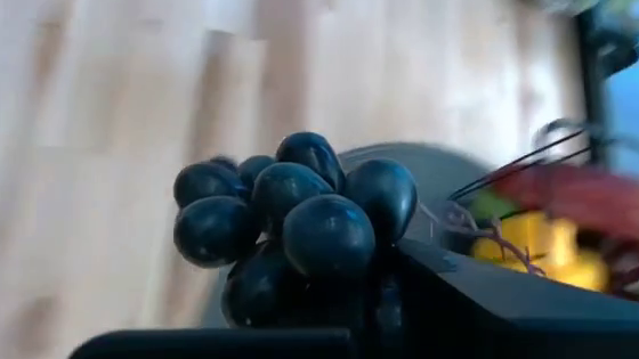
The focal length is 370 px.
[request] What distance is point column 437, row 46 from the camera at?
a: 0.367 m
b: 0.550 m
c: 0.823 m
[reply] a
[request] In this photo, does point column 399, row 309 lie less than 0.05 m from the point the shot was taken from?
a: No
b: Yes
[reply] a
[request] Does the gap between the lens and point column 402, row 2 exceed 0.3 m?
a: Yes
b: No
[reply] a
[request] Answer this for the image: point column 313, row 128 closer to the camera than point column 269, row 316?
a: No
b: Yes
[reply] a
[request] How far does point column 370, row 228 lie from the point of view of this shot?
a: 0.175 m
b: 0.084 m
c: 0.040 m
[reply] b
